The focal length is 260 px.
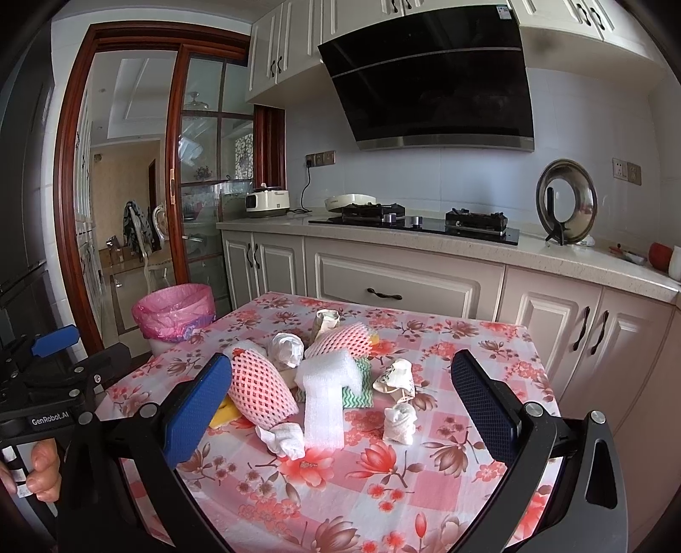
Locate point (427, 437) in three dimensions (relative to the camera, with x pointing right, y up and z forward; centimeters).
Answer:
(11.9, -21.9, 30.7)

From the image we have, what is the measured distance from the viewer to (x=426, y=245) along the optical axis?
69.4 cm

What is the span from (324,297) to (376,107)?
0.917 meters

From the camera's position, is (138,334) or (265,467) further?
(138,334)

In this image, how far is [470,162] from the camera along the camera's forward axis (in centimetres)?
103.5

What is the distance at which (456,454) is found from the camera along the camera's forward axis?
0.885 ft

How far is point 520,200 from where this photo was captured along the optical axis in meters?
0.936

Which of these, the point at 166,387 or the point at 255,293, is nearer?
the point at 166,387

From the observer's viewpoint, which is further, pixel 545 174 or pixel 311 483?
pixel 545 174

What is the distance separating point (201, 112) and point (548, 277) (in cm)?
199.2

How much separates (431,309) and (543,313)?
0.343 m

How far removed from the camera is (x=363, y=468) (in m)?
0.270

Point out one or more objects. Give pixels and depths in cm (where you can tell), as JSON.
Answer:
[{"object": "pink foam fruit net", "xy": [261, 394]}, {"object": "pink bag", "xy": [173, 313], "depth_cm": 53.6}, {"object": "green patterned cloth", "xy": [367, 391], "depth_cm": 39.5}]

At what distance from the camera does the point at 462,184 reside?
3.591ft

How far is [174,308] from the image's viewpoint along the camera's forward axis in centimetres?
53.5

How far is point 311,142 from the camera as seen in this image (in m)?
1.582

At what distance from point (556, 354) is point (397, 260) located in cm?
56.6

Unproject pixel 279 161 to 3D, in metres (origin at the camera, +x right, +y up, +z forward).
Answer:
(-0.468, 0.881, 1.763)
